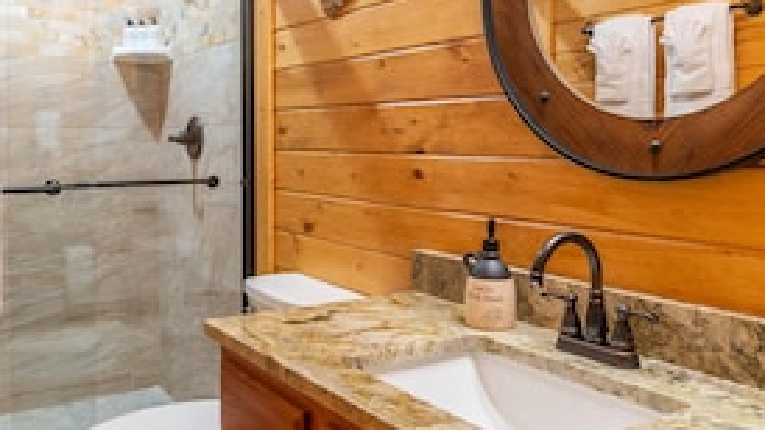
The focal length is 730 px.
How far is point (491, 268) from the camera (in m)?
1.468
